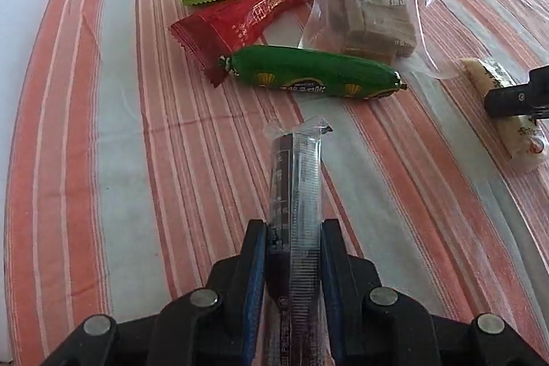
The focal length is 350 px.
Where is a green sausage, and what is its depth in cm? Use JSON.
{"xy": [291, 68], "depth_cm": 18.8}
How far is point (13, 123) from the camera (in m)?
0.16
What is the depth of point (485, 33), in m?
0.29
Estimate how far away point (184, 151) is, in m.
0.17
